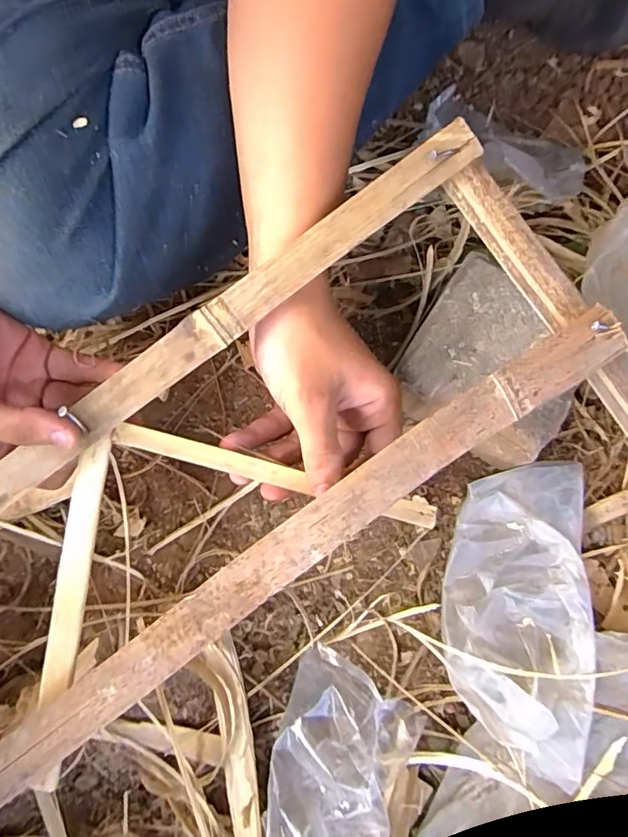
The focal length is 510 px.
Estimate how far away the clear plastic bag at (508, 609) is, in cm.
30.4
